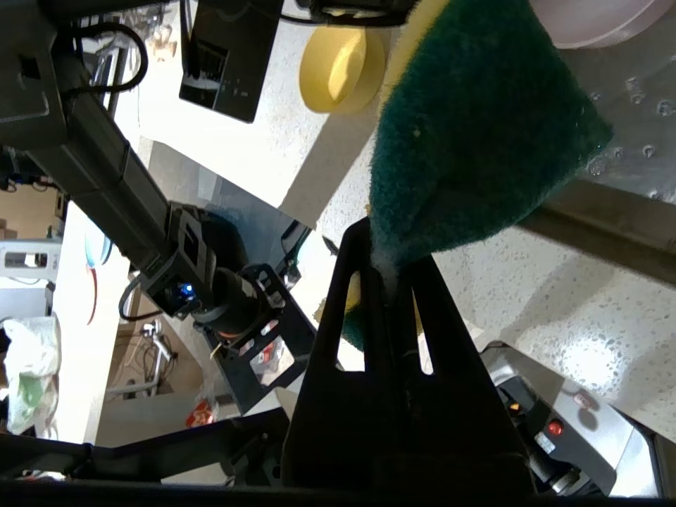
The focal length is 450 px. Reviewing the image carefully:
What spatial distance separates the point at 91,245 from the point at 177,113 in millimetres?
620

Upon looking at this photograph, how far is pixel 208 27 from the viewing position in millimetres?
919

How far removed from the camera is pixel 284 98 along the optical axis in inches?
28.37

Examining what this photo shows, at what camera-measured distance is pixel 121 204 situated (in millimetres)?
453

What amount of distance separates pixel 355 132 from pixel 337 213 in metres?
0.11

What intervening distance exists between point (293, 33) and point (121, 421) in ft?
5.68

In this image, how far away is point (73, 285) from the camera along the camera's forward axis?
1.52 meters

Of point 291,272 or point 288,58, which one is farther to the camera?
point 291,272

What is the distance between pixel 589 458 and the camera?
90.2cm

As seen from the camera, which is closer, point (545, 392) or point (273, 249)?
point (545, 392)

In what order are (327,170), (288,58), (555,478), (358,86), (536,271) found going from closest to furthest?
(536,271) < (358,86) < (327,170) < (288,58) < (555,478)

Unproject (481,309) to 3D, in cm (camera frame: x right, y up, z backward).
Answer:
(13.6, -5.3, -43.0)

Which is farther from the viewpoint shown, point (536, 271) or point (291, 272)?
point (291, 272)

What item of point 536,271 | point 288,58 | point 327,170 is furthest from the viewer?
point 288,58

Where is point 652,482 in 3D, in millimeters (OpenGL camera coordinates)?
(583, -425, -828)

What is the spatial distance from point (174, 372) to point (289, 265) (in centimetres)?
120.5

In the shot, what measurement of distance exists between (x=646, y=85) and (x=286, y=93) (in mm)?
481

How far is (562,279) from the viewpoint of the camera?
37.4cm

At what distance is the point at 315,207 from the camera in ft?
2.08

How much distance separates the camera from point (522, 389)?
3.340 feet

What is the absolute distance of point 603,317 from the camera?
1.150 feet

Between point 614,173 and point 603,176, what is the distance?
0.037ft

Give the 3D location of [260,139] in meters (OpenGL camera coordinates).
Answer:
(-0.129, 0.190, -0.759)
